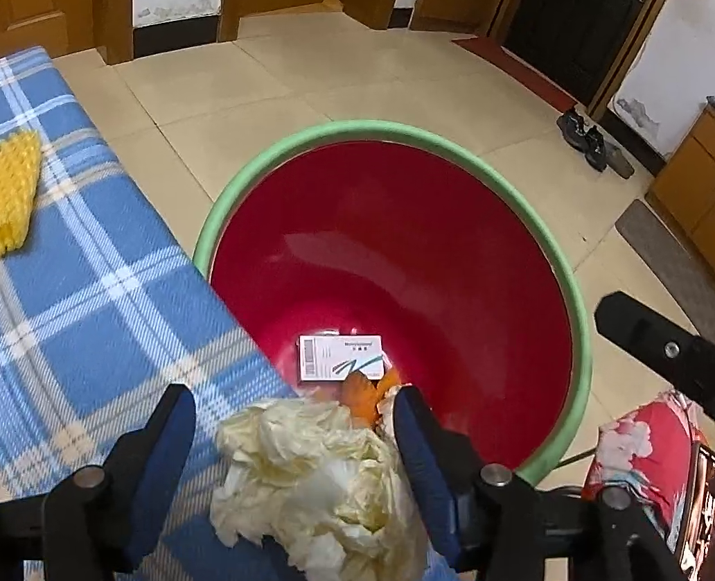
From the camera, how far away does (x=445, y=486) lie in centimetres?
7.8

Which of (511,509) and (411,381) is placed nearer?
(511,509)

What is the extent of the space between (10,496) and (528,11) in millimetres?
3069

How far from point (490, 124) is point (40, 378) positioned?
172.8cm

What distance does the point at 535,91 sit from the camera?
204.4 cm

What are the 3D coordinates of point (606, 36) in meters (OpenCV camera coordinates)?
(1.552, -1.474, 1.890)

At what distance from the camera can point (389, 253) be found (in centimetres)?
37.7

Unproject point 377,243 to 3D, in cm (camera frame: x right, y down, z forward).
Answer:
(1.8, -4.0, 36.8)

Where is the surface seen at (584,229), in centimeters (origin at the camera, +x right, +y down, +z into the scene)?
(79.2, -20.2, 131.6)

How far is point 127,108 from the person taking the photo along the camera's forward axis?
1.055 m

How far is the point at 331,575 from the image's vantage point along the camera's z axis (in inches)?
3.52

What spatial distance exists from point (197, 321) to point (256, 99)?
4.139 ft

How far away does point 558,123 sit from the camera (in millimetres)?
1794

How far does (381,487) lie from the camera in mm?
100

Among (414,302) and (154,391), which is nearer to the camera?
(154,391)

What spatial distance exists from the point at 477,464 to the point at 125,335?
12.5 centimetres

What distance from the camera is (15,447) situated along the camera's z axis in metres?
0.102

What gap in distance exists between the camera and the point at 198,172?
3.198ft

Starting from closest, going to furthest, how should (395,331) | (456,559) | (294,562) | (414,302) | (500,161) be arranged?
(456,559)
(294,562)
(414,302)
(395,331)
(500,161)

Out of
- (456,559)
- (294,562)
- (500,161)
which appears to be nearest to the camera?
(456,559)

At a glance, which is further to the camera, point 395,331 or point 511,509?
point 395,331

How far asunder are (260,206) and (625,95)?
254.2 cm

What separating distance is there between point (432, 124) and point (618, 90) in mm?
1467
